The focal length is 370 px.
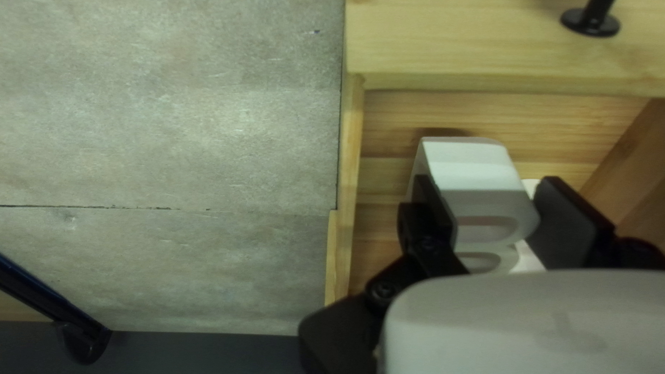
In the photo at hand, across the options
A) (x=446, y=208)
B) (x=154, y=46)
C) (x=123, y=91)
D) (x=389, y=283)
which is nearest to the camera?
(x=389, y=283)

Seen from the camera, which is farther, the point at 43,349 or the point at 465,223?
the point at 43,349

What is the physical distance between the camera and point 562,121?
0.187m

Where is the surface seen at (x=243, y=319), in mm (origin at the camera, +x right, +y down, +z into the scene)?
(-113, 168, 470)

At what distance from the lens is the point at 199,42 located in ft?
0.552

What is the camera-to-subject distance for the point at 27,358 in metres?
0.512

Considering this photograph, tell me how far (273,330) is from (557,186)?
44.6cm

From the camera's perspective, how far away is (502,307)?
7.4cm

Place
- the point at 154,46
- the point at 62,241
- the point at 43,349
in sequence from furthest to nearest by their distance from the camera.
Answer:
the point at 43,349 → the point at 62,241 → the point at 154,46

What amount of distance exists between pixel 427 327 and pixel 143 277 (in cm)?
37.4

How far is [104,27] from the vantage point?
16.4cm

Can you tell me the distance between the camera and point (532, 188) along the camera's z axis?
0.707 feet

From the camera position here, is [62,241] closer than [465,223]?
No

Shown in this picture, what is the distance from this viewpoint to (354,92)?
0.103m

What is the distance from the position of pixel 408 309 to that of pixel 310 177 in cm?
17.1

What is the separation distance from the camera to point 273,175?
24.2 cm

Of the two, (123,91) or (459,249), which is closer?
(459,249)

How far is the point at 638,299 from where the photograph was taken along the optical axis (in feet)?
0.246

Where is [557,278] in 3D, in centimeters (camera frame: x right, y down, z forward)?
(4.9, 2.0, 8.0)

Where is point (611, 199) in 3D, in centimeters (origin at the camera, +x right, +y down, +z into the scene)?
(15.0, 0.7, 19.9)

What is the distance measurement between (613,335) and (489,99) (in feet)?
0.437

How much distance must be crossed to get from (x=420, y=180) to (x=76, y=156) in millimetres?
214

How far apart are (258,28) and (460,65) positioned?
98 millimetres
